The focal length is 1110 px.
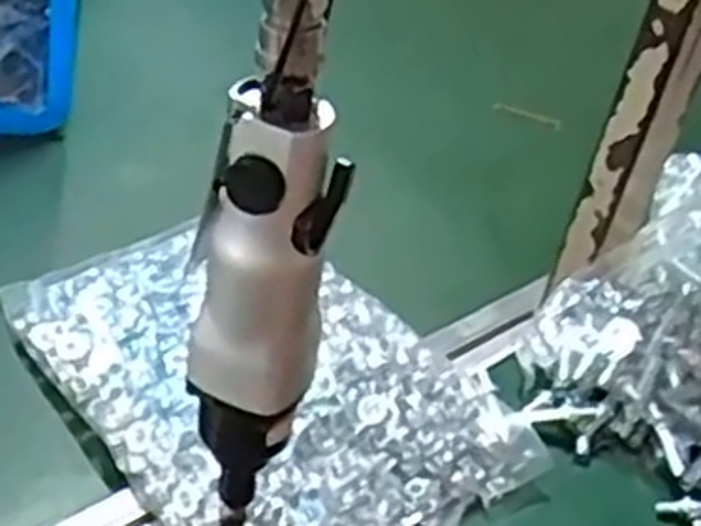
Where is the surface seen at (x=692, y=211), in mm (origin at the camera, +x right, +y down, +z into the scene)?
(222, -34, 741)

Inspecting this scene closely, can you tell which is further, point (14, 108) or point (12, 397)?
point (14, 108)

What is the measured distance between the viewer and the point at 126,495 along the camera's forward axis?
570 mm

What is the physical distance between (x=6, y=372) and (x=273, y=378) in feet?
0.838

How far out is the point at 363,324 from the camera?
650 millimetres

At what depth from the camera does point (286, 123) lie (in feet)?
1.299

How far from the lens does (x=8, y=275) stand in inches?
26.59

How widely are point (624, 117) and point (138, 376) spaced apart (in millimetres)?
301

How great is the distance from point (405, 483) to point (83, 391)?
0.181 metres

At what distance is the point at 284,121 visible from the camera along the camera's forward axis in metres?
0.395

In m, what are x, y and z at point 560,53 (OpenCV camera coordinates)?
(0.232, -0.233, 1.248)

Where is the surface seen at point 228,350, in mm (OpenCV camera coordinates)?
(-48, 35, 439)

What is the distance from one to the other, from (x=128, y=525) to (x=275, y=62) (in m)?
0.285

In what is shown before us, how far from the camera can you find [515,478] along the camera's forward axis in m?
0.616

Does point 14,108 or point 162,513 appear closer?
point 162,513

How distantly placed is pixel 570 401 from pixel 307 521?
0.612ft

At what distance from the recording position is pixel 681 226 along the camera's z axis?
732 millimetres

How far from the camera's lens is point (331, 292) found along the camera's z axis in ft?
2.220

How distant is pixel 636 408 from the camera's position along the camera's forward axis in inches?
25.61

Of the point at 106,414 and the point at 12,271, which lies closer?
the point at 106,414

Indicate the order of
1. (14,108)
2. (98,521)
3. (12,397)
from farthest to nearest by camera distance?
(14,108), (12,397), (98,521)

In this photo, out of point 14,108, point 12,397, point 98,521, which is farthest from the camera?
point 14,108

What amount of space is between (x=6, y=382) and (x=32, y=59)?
0.272m
